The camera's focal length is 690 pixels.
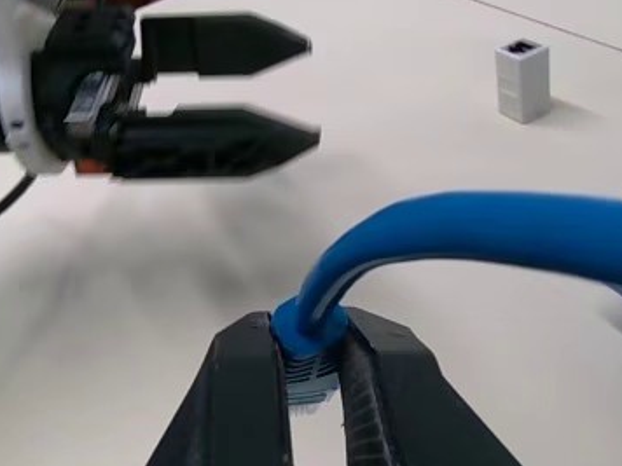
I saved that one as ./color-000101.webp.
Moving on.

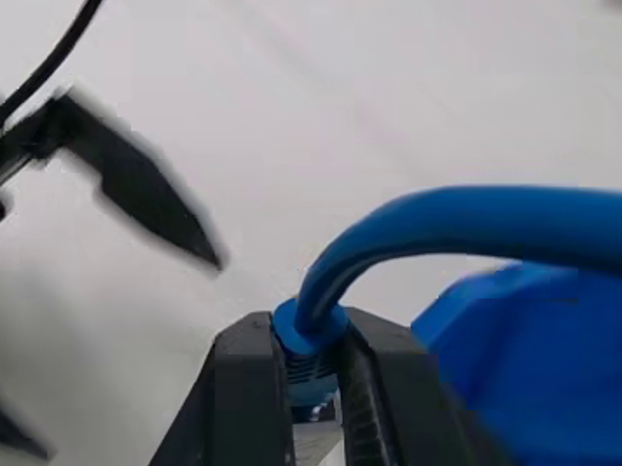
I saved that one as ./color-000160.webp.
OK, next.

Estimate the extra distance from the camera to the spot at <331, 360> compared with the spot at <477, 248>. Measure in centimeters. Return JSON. {"result_cm": 2.9}
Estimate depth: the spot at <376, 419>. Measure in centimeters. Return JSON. {"result_cm": 7.1}
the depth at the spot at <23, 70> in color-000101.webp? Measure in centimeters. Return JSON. {"result_cm": 23.6}
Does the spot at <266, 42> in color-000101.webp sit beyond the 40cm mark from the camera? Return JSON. {"result": false}
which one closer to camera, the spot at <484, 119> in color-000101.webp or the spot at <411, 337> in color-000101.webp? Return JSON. {"result": "spot at <411, 337> in color-000101.webp"}
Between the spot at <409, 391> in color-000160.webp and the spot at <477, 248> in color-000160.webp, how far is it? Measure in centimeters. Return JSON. {"result_cm": 1.9}
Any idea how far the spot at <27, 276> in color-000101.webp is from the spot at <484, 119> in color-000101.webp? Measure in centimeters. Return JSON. {"result_cm": 24.9}
